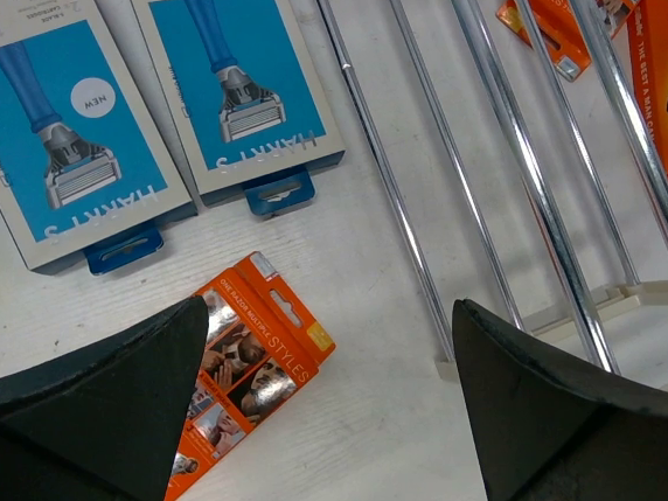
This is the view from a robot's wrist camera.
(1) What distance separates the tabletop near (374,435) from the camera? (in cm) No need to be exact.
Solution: 35 centimeters
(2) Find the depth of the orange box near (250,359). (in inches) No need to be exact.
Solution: 13 inches
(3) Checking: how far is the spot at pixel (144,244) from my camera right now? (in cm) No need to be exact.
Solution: 32 centimeters
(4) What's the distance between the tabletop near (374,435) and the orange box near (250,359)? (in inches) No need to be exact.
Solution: 5 inches
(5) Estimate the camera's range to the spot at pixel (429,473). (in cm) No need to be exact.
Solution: 35 centimeters
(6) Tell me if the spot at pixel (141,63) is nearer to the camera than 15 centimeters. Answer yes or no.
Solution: No
